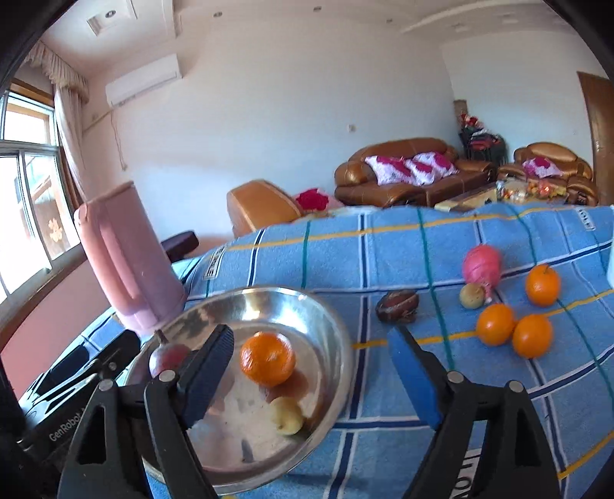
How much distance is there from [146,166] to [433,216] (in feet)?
8.140

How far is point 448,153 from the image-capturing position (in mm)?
2681

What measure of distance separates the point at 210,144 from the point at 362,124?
1789mm

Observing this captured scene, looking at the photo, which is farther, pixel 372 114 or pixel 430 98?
pixel 430 98

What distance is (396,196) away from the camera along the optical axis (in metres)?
1.845

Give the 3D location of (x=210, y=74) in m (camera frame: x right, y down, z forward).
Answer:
(-1.017, -1.950, 1.666)

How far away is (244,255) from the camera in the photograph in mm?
346

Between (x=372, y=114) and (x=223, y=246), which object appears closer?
(x=223, y=246)

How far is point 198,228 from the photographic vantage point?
7.214 feet

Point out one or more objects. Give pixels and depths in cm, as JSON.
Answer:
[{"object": "blue checked cloth", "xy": [403, 245], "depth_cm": 27.3}, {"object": "small yellow fruit", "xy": [287, 414], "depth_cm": 13.9}, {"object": "pink netted fruit", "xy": [481, 266], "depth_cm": 19.5}, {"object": "tan fruit", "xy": [471, 296], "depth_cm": 19.3}]

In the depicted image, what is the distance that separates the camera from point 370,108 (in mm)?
2449

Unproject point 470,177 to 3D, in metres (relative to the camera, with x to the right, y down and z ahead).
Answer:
(1.893, -1.023, 2.170)

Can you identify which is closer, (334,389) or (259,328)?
(334,389)

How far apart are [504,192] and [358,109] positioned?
6.496ft

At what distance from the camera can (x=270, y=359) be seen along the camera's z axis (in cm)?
17.4

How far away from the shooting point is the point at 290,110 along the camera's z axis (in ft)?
7.027

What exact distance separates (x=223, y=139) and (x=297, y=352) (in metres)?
2.376

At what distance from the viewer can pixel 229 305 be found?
0.277 metres
